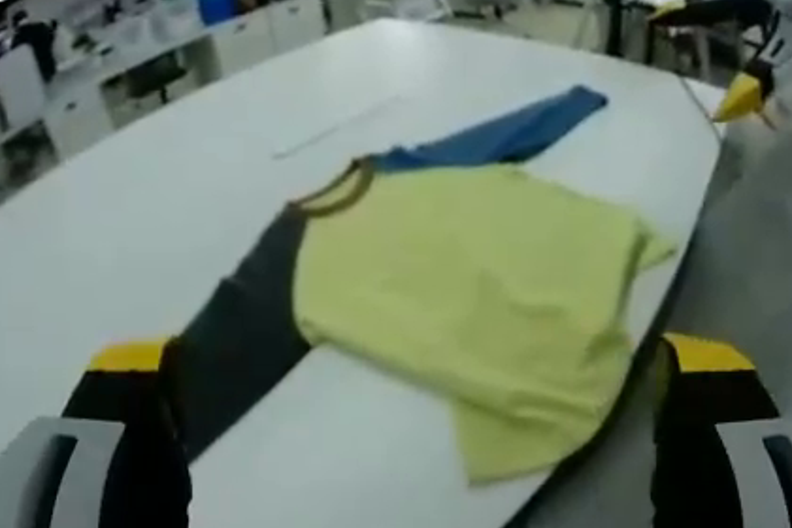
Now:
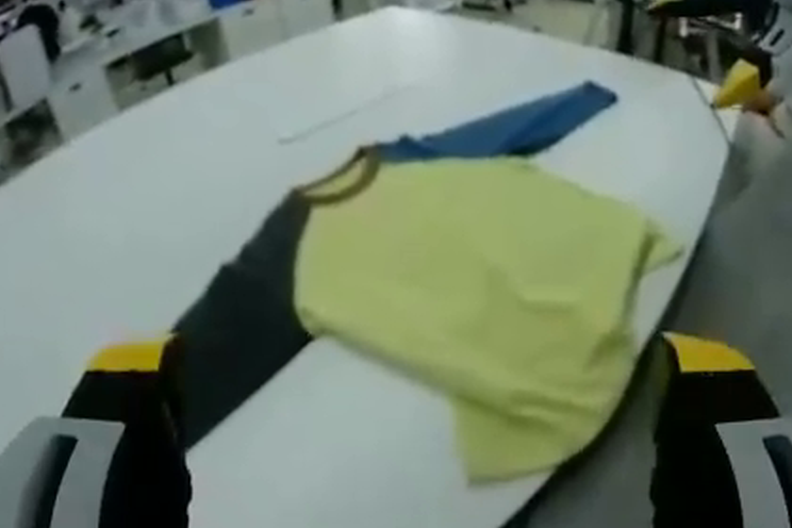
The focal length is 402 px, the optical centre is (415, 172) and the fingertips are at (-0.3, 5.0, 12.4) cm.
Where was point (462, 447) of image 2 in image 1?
[462, 449]
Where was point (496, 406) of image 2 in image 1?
[495, 408]
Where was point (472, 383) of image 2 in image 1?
[470, 386]
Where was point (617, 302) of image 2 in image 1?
[610, 303]
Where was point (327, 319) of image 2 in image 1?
[325, 328]
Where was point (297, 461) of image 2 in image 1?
[299, 466]
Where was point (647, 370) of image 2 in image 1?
[645, 370]
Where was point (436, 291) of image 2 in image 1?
[431, 297]
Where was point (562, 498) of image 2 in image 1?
[562, 497]
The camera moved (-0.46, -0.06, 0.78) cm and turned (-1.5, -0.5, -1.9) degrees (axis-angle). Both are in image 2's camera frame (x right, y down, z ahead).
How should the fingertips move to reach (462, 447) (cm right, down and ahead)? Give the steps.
Match in image 1: (462, 449)
Lens distortion: too large to triangulate
Depth by eye: about 23.7 cm
Right of the camera: about 3.4 cm
Down from the camera: about 19.7 cm
From the fingertips = (right, down, depth) - fingertips = (3.4, 19.7, 23.7) - (-0.3, 5.0, 12.4) = (3.7, 14.7, 11.3) cm
Between the fingers? no
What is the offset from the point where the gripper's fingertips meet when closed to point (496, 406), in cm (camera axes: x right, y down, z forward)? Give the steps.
Match in image 1: (495, 408)
Lens distortion: too large to triangulate
Depth by eye: about 25.8 cm
Right of the camera: about 6.1 cm
Down from the camera: about 17.4 cm
From the fingertips = (right, down, depth) - fingertips = (6.1, 17.4, 25.8) - (-0.3, 5.0, 12.4) = (6.4, 12.4, 13.4) cm
Between the fingers? no
